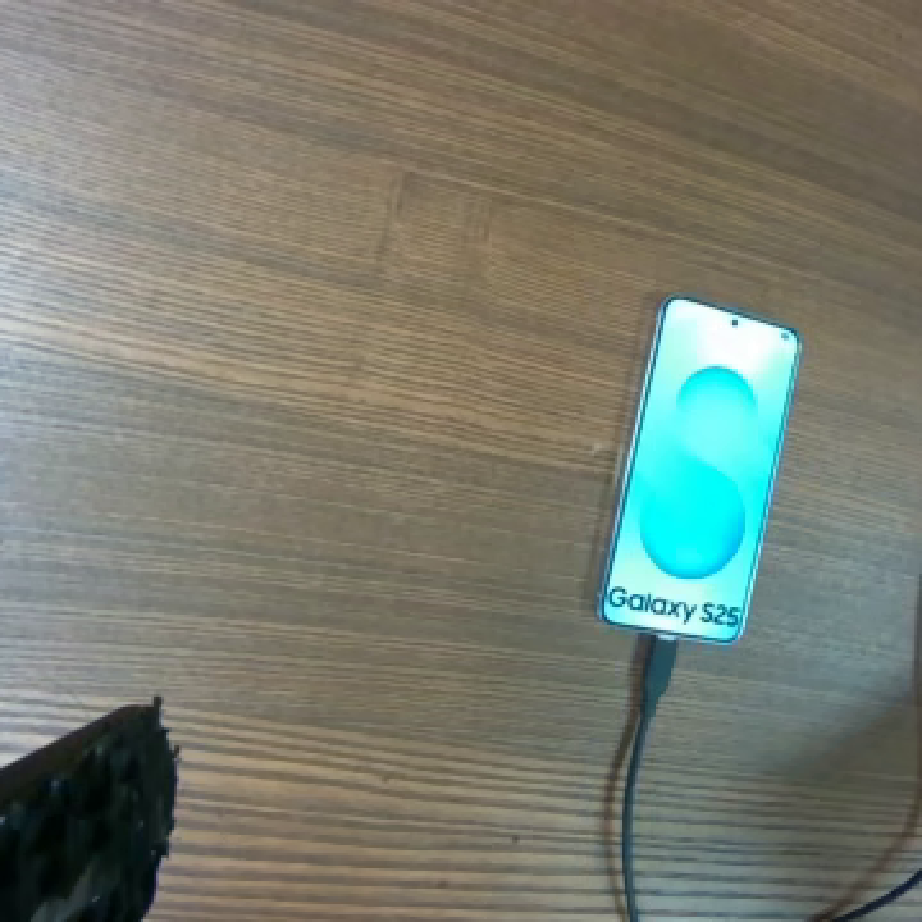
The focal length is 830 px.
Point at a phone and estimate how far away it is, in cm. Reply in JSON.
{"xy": [718, 385], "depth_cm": 36.9}
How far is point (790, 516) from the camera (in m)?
0.393
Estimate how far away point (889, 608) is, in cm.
41.3
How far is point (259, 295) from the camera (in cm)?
31.6
